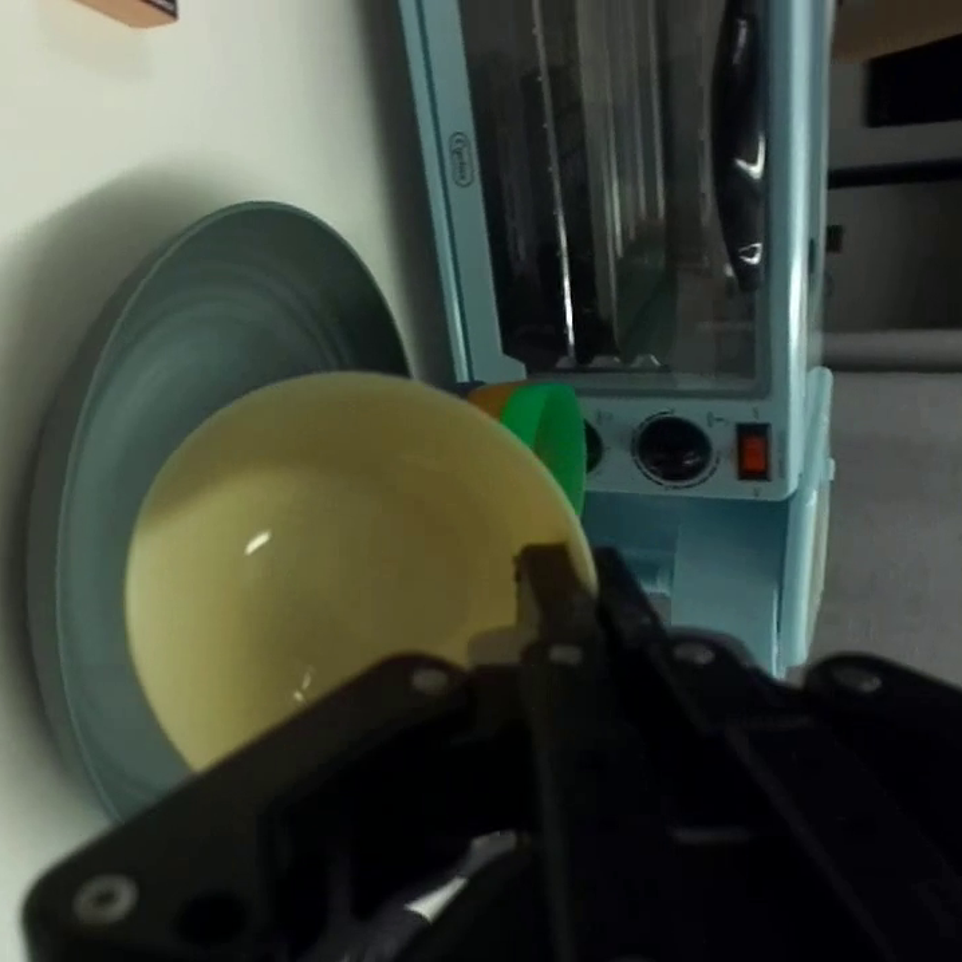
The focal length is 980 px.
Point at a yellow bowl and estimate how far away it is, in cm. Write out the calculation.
Pixel: (349, 504)
Edge pixels: (126, 620), (534, 457)
Size in pixels = √((534 − 126)² + (620 − 457)²) = 439 px
Actual size ≈ 8.0 cm
Depth = focal length × actual size ÷ size in pixels = 980 × 8.0 ÷ 439 = 17.9 cm
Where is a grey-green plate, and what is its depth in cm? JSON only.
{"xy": [253, 310], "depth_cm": 39.1}
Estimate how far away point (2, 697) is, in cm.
30.0
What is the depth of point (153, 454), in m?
0.353
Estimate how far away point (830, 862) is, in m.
0.084
